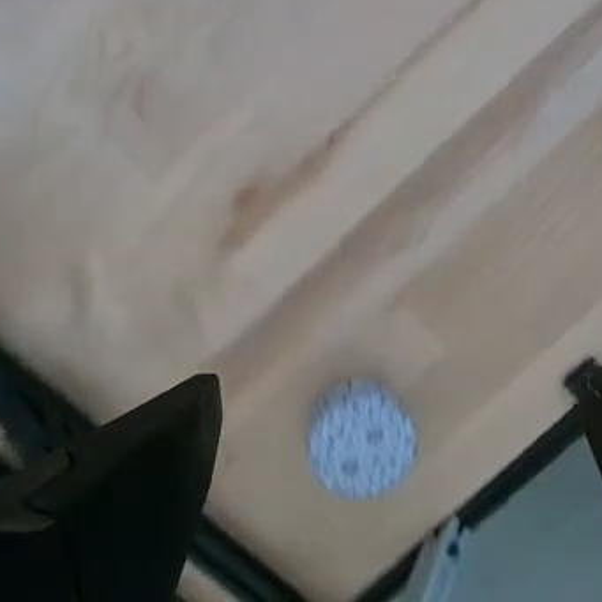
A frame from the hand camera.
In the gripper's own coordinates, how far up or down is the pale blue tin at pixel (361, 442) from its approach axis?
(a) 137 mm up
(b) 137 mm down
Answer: b
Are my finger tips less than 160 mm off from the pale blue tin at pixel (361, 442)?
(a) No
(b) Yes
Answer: a
